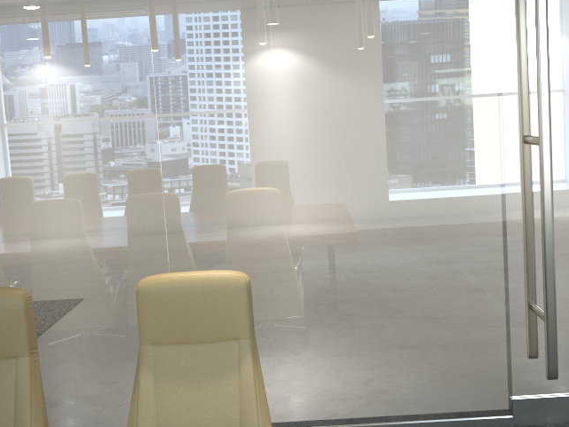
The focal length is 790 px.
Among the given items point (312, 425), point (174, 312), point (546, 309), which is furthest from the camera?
point (312, 425)

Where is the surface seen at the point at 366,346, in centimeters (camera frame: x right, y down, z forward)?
(49, 79, 471)

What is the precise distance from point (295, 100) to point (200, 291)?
189 cm

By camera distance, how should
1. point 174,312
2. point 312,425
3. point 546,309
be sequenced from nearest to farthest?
point 174,312
point 546,309
point 312,425

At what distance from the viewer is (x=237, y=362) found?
9.70ft

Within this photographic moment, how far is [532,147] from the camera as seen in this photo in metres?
4.57

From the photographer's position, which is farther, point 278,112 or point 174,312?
point 278,112

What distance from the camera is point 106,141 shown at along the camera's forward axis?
4597 mm

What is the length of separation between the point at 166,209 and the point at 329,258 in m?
1.00

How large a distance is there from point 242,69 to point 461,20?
1281mm

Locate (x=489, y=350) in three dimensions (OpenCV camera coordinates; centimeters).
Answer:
(123, 82, 469)

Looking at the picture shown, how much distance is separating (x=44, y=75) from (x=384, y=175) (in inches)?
80.7

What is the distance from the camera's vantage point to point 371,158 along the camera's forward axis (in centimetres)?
457

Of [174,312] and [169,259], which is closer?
[174,312]

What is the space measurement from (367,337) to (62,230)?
1911mm

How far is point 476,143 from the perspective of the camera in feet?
14.9

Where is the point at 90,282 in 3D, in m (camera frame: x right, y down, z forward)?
(-1.15, 0.41, 4.71)

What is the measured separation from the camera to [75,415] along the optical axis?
4.82 meters

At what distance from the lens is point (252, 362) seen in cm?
296

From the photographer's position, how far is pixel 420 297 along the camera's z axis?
15.3 ft

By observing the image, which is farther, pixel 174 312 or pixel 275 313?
pixel 275 313

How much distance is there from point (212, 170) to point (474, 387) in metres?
2.03

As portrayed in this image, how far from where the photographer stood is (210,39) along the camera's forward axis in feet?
14.8
